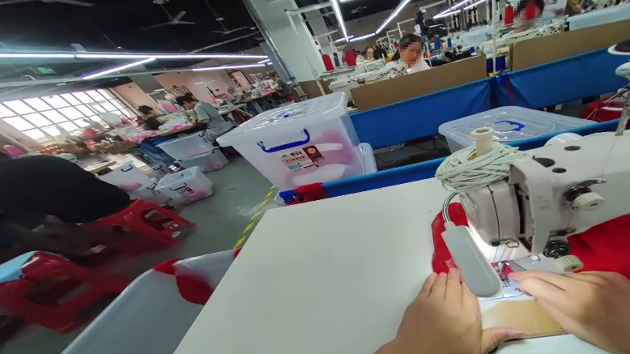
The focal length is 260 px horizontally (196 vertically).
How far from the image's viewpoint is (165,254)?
231.9 cm

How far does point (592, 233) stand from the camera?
0.226 m

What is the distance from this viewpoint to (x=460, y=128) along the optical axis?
1.107 m

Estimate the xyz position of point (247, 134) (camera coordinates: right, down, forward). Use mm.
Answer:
(-183, -164, 864)

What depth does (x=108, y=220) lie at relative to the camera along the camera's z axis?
8.706 ft

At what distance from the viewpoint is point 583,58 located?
47.64 inches

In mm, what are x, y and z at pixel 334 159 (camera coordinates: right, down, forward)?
(74, -79, 909)

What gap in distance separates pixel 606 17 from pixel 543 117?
65.29 inches

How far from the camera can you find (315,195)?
0.793 meters

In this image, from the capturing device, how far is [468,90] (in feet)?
4.638

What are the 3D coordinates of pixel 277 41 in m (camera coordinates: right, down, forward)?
(-0.514, -2.894, 4.791)

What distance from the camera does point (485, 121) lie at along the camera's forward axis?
3.535 feet

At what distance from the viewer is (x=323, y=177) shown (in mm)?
941
